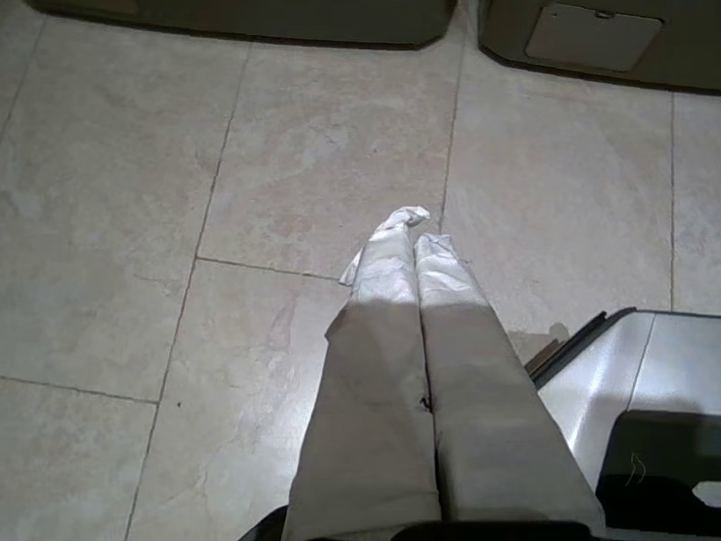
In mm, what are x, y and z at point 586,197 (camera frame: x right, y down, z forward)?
(336, -109, 849)

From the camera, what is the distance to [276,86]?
35.50 inches

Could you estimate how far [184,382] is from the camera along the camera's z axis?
77.0 centimetres

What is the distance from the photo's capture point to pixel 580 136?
0.878m

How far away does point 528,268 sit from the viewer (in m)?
0.816

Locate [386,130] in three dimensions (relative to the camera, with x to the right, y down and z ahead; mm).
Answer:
(40, -215, 879)

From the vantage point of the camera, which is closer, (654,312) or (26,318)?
(654,312)

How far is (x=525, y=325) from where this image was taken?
79.3 centimetres

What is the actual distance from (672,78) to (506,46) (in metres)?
0.257

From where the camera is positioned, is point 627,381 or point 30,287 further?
point 30,287

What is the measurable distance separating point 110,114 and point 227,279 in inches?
13.10

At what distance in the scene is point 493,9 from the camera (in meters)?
0.830

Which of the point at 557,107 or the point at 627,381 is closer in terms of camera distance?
the point at 627,381

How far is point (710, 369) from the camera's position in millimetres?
520

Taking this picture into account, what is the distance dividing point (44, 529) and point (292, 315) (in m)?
0.416

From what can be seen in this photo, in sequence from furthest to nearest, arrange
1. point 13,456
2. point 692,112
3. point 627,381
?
point 692,112 > point 13,456 > point 627,381

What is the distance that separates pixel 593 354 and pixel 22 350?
73.0 centimetres

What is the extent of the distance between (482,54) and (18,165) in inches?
29.23

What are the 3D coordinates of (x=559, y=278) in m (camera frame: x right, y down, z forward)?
(0.284, 0.011, 0.812)

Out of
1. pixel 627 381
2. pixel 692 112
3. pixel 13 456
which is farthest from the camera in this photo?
pixel 692 112

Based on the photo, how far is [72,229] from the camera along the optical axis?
0.830 metres

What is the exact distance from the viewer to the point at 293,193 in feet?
2.784

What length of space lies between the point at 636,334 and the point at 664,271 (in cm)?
33.9
